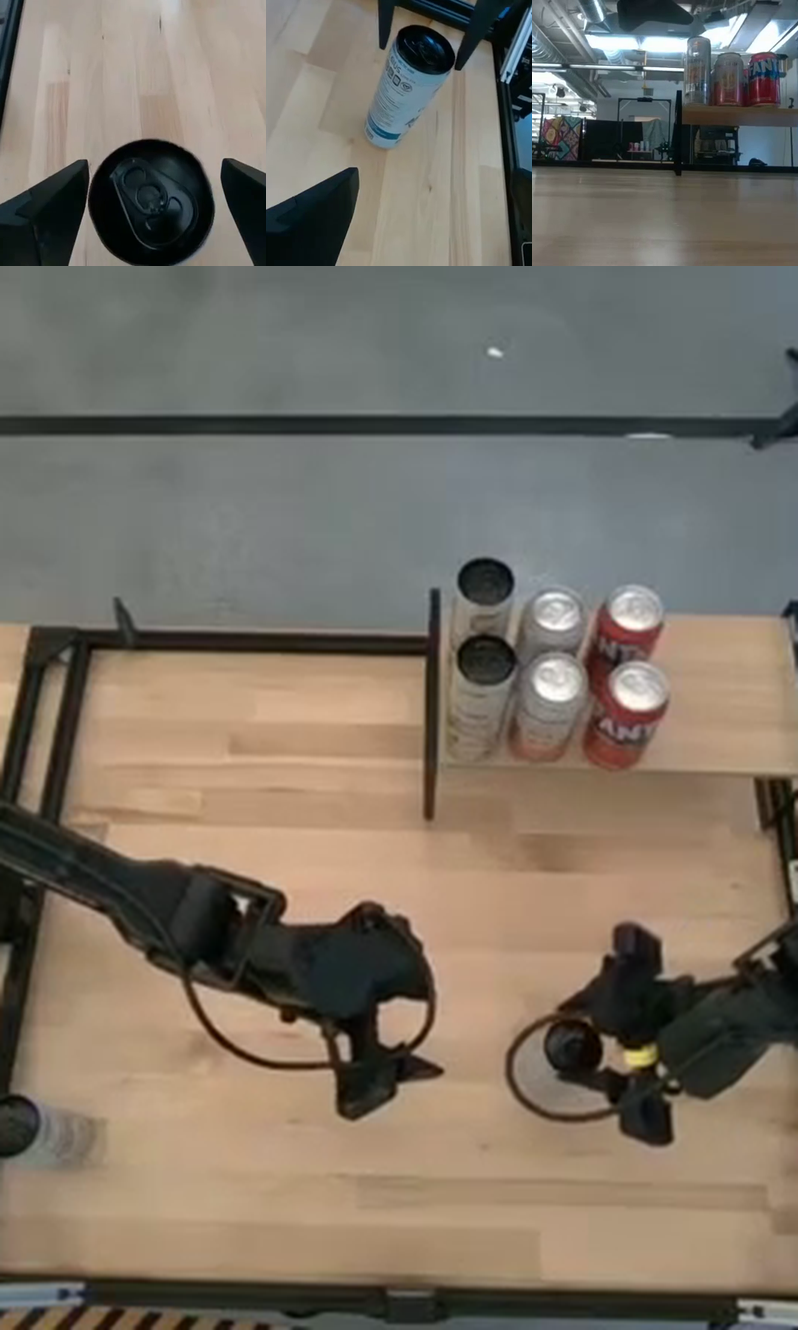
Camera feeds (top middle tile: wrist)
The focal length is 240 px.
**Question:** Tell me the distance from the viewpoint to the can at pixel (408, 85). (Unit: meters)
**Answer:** 0.210

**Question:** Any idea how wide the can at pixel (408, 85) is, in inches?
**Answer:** 2.0

